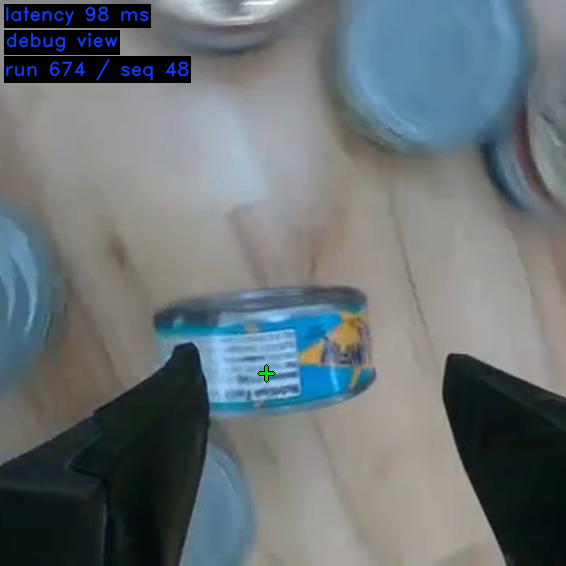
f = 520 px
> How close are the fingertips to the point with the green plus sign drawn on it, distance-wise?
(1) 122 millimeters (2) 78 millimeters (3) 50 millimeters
3
